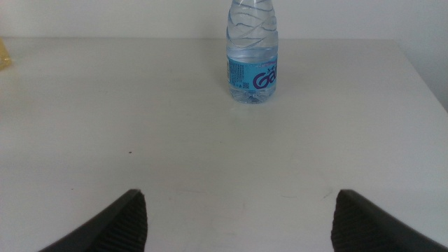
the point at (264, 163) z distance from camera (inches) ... 13.2
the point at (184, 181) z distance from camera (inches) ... 12.5
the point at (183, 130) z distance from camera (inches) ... 15.2
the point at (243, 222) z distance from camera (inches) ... 10.8
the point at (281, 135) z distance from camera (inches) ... 14.6
